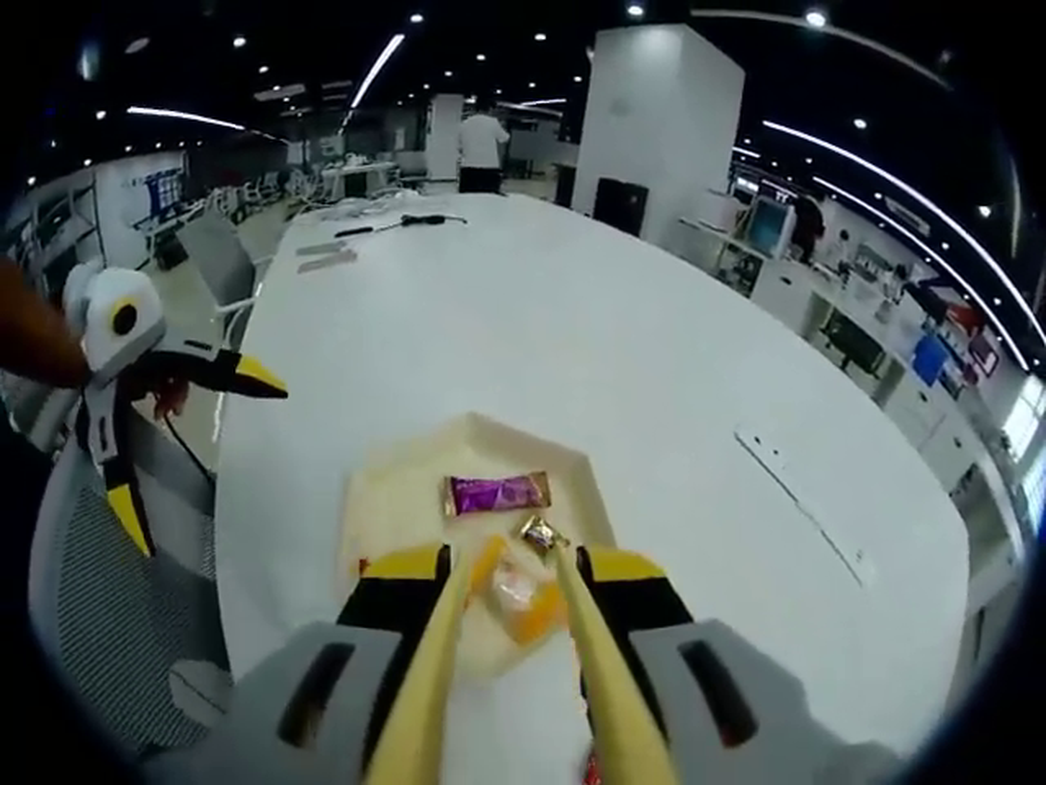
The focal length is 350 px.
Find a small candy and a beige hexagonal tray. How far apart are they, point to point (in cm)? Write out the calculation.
Small candy: pixel (520, 491), depth ~ 26.9 cm
Beige hexagonal tray: pixel (394, 497), depth ~ 26.7 cm
Gap across the image ~ 10.5 cm
Depth gap = 26.9 - 26.7 = 0.2 cm
Total distance = sqrt(gap across the image**2 + depth gap**2) = sqrt(10.5**2 + 0.2**2) = 10.5 cm
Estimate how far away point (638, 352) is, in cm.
49.4
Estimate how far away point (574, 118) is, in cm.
264.2
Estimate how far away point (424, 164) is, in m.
5.05
